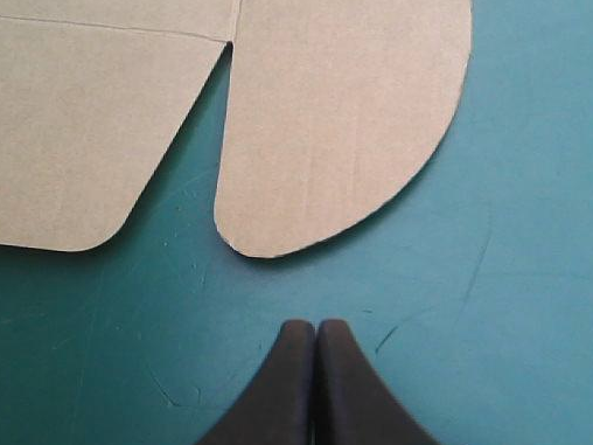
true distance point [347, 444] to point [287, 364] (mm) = 24
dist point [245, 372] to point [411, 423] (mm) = 119
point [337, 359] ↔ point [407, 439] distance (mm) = 25
